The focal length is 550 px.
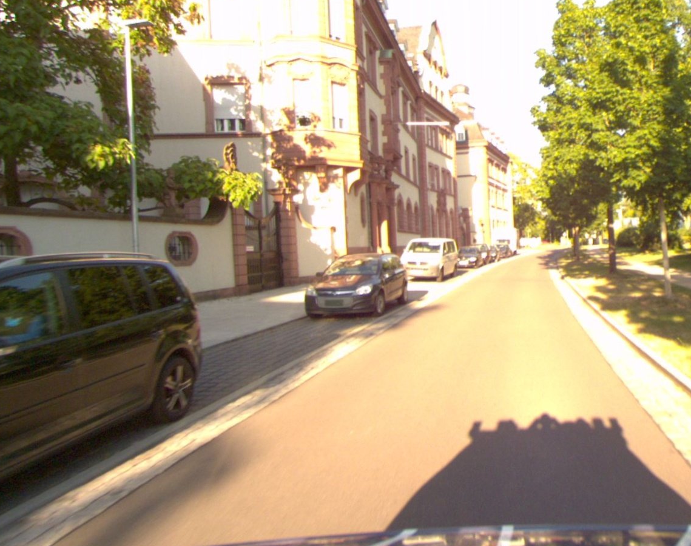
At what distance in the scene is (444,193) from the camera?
54535mm

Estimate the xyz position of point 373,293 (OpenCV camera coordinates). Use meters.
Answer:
(0.75, 0.48, 13.07)

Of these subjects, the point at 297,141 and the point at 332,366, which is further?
the point at 297,141

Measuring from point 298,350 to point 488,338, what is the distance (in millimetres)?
3293

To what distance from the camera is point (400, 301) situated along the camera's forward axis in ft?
51.5

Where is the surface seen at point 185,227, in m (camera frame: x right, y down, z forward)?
(-4.23, -1.32, 17.81)

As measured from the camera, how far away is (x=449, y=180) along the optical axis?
190 ft

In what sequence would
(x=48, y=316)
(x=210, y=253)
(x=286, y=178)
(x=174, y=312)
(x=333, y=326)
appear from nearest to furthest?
(x=48, y=316)
(x=174, y=312)
(x=333, y=326)
(x=210, y=253)
(x=286, y=178)

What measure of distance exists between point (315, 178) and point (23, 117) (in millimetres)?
14132

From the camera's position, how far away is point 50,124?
13.9 meters

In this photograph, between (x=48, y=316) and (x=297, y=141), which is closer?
(x=48, y=316)

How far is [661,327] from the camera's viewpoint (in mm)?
7840

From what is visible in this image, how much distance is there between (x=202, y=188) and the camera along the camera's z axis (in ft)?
59.3

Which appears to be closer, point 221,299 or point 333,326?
point 333,326

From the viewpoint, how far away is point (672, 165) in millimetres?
9327

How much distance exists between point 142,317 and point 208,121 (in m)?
22.4

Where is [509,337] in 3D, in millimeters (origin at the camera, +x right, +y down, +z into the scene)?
(2632, 1041, 8583)

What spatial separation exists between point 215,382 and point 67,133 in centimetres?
816

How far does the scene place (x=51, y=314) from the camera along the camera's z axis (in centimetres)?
491

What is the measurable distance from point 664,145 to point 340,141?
1773 centimetres

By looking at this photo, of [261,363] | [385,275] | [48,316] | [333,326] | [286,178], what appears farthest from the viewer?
[286,178]

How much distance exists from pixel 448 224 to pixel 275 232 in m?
33.3

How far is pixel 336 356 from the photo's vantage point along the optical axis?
377 inches
